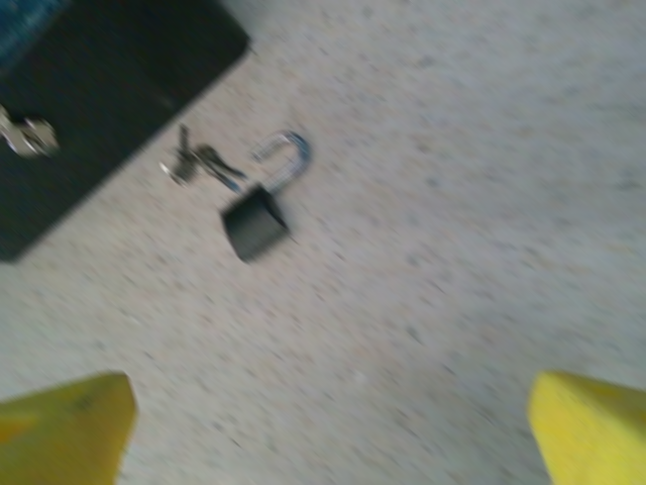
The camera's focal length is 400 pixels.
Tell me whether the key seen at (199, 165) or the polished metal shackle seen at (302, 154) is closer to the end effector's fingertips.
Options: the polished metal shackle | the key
the polished metal shackle
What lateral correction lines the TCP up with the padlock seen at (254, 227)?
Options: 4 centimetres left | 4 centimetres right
4 centimetres left
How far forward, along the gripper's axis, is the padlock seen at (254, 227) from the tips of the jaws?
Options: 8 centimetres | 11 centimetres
11 centimetres
